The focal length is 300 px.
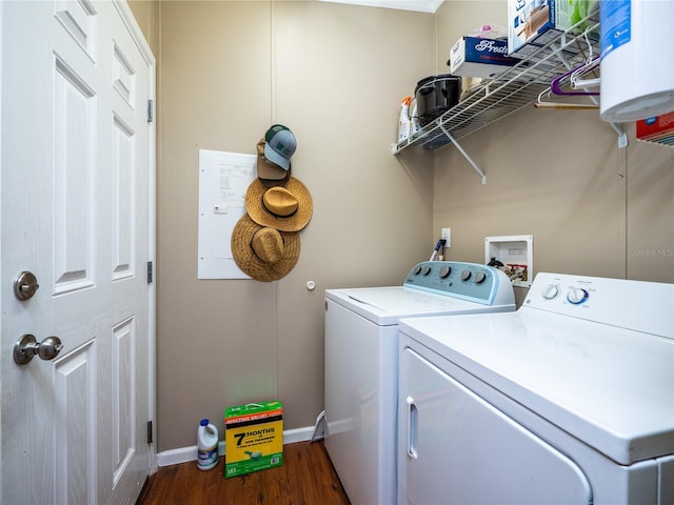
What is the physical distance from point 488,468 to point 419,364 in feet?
0.98

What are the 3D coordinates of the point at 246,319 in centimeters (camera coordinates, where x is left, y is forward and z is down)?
(53, 177, 39)

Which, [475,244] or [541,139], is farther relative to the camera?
[475,244]

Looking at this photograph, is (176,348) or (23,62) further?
(176,348)

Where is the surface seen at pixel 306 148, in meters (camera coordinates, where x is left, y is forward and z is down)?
(0.18, 1.85, -0.63)

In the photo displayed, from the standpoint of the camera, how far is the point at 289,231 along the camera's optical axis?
179 centimetres

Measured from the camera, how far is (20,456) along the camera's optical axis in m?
0.67

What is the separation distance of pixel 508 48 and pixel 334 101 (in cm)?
111

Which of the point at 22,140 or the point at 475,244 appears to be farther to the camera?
the point at 475,244

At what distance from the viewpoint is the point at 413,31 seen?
6.61 ft

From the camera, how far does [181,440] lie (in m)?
1.69

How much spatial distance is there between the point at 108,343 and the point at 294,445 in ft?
4.02

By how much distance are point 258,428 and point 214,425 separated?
0.28 m

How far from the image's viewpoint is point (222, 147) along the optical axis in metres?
1.72

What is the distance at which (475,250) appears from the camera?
168cm

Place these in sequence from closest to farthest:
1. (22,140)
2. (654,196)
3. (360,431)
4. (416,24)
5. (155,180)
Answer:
(22,140), (654,196), (360,431), (155,180), (416,24)

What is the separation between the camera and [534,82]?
112cm

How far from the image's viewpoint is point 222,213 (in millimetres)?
1713

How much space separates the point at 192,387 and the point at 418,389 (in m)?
1.37

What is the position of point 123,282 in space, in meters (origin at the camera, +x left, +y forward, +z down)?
(0.89, 1.26, 0.12)

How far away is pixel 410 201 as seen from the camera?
2.04 meters

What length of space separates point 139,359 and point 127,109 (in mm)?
1128

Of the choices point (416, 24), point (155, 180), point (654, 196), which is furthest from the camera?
point (416, 24)
